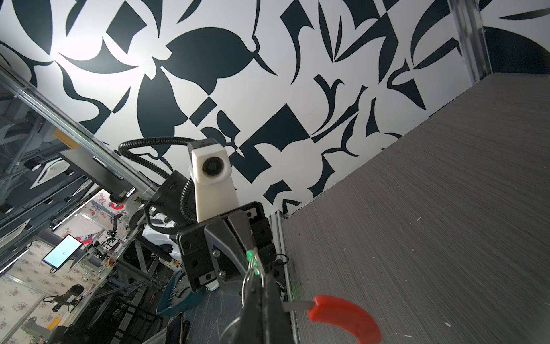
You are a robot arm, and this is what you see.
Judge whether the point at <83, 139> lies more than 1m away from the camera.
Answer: No
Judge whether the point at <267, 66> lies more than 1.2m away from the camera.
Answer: No
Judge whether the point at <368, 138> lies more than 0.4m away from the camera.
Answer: Yes
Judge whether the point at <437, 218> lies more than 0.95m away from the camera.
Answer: No
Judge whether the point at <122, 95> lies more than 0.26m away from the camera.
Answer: Yes
